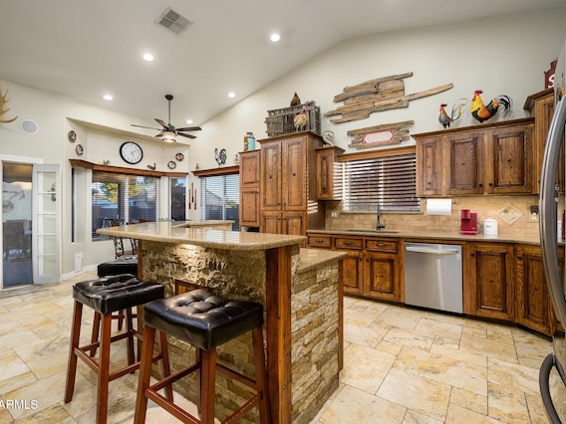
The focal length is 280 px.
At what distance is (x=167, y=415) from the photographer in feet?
5.74

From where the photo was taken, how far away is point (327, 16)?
13.0 feet

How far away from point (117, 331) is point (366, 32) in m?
5.24

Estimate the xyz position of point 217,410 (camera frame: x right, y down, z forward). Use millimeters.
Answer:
(-405, 1237, 1737)

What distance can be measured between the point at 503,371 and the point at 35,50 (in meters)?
6.44

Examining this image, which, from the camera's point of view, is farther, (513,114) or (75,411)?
(513,114)

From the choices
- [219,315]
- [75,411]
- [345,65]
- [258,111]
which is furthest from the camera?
[258,111]

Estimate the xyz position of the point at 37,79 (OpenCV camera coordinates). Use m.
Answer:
(-3.93, -2.13, 4.49)

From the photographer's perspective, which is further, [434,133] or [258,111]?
[258,111]

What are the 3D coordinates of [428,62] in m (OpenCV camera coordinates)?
(2.05, -2.11, 3.90)

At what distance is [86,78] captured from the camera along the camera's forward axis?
460 cm

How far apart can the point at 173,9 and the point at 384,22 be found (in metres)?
2.85

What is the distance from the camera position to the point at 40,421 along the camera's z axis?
1698 mm

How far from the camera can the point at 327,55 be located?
4795 millimetres

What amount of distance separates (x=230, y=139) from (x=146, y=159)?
85.4 inches

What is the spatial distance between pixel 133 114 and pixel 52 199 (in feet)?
7.71

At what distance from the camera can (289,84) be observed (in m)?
5.26

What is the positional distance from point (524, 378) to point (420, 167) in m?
2.45

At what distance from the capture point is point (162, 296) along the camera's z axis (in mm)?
1920

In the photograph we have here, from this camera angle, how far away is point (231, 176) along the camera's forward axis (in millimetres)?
6392

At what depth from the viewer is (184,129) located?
4532 millimetres

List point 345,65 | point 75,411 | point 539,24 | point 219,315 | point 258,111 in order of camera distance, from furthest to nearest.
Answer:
point 258,111 > point 345,65 > point 539,24 > point 75,411 > point 219,315

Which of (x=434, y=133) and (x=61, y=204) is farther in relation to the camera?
(x=61, y=204)
